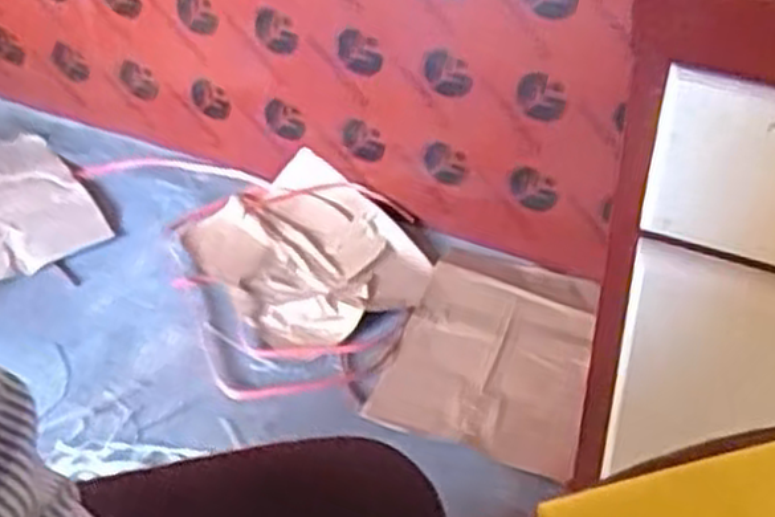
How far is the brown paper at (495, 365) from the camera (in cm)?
126.5
